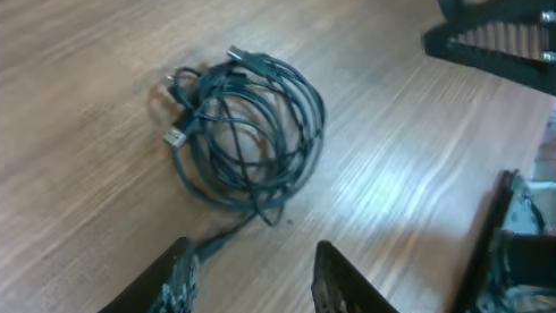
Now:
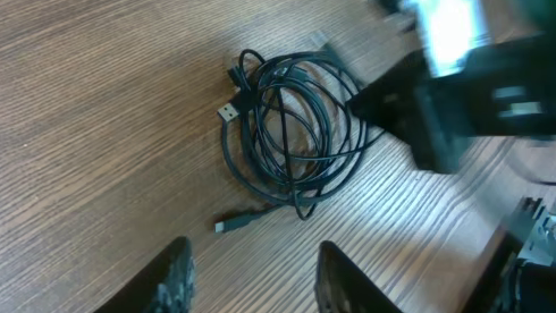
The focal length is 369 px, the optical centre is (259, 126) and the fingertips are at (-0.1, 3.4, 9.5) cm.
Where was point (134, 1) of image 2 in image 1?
[81, 39]
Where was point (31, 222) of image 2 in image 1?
[1, 275]
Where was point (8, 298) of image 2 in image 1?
out of view
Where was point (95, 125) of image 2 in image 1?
[57, 167]
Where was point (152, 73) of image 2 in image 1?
[110, 106]
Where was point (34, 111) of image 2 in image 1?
out of view
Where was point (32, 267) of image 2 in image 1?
out of view
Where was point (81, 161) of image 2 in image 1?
[46, 205]
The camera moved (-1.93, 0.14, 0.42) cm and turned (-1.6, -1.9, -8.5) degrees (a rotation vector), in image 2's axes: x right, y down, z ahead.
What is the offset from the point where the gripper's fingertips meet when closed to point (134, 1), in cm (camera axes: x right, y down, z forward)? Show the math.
Match in image 1: (81, 39)
Lens distortion: small
Corrected for the turn = (81, 39) rotated by (1.6, 1.9, 8.5) degrees = (110, 5)
Disparity in x = 110 - 134 = -24 px
Pixels from centre = 110 - 259 = -149 px
Depth = (focal length × move right - pixels from centre × move ahead) / disparity = (369 × (-1.93) - (-149) × 0.42) / (-24) = (-712.17 - (-62.58)) / (-24) = -649.59 / (-24) = 27.1 cm
Right of the camera = (x - centre x) × depth / focal length = (134 - 259) × 27.1 / 369 = -9.2 cm
Down from the camera = (y - centre y) × depth / focal length = (1 - 126) × 27.1 / 369 = -9.2 cm
From the fingertips = (right, down, depth) - fingertips = (-9.2, -9.2, 27.1) - (-0.1, 3.4, 9.5) = (-9.1, -12.6, 17.6) cm
Between the fingers? no
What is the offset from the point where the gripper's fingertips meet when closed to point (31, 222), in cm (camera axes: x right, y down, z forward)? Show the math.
Match in image 1: (1, 275)
Lens distortion: small
Corrected for the turn = (1, 275) rotated by (1.6, 1.9, 8.5) degrees = (3, 223)
Disparity in x = 3 - 31 = -28 px
Pixels from centre = 3 - 259 = -256 px
Depth = (focal length × move right - pixels from centre × move ahead) / disparity = (369 × (-1.93) - (-256) × 0.42) / (-28) = (-712.17 - (-107.52)) / (-28) = -604.65 / (-28) = 21.6 cm
Right of the camera ≈ -13.5 cm
Down from the camera ≈ 5.7 cm
From the fingertips = (right, down, depth) - fingertips = (-13.5, 5.7, 21.6) - (-0.1, 3.4, 9.5) = (-13.4, 2.3, 12.1) cm
Between the fingers? no
